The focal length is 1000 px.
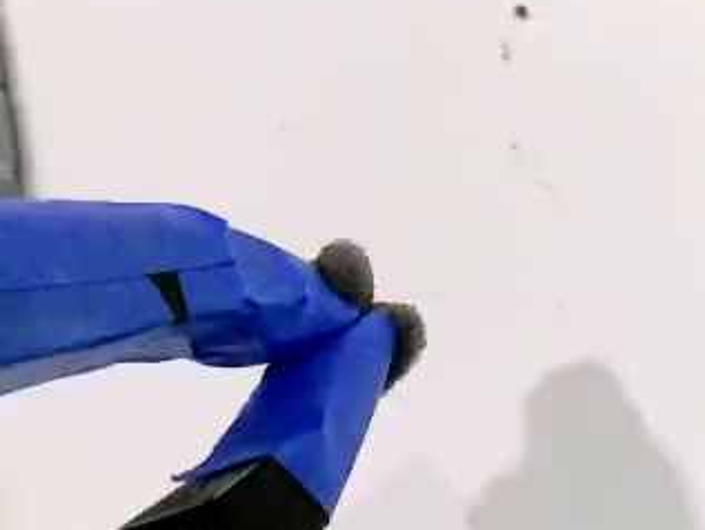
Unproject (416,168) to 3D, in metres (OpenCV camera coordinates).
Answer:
(0.014, -0.021, 0.220)

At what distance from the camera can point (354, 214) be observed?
8.95 inches

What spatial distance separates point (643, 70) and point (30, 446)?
0.177 metres

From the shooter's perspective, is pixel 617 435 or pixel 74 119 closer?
pixel 617 435

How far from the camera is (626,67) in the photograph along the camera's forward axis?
0.196 m

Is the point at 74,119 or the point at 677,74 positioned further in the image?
the point at 74,119

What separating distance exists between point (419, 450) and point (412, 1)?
3.90 inches

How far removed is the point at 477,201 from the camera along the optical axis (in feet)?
0.696

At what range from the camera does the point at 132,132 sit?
0.261 metres

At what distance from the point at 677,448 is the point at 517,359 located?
0.036 meters

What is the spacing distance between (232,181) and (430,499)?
0.289 ft

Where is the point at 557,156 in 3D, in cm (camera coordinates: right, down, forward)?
(4.2, -2.2, 20.3)

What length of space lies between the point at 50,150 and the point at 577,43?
0.147 m

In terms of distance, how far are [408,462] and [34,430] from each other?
0.338 feet

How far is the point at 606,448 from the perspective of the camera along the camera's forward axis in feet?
0.655

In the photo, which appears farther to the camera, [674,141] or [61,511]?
[61,511]

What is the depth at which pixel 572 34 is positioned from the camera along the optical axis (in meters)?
0.201

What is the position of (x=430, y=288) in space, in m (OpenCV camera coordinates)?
(0.017, 0.005, 0.217)

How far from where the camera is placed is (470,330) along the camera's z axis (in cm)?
21.3

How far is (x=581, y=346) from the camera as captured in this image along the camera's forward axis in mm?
201

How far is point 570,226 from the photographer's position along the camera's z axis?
20.2cm
